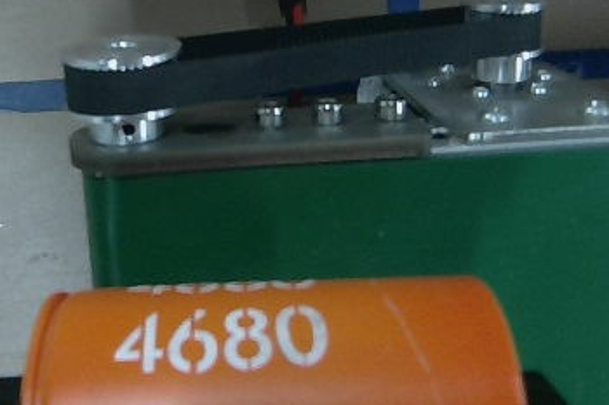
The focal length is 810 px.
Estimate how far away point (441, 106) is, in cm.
20.4
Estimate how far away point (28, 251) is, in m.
0.265
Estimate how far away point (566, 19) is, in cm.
25.2
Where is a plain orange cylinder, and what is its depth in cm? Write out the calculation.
Position in the image: (260, 400)
Opposite edges: (23, 399), (524, 399)
Size in the image = 524 - 23 = 501 px
Actual size: about 8.1 cm
Depth = focal length * actual size / size in the image = 810 * 8.1 / 501 = 13.1 cm
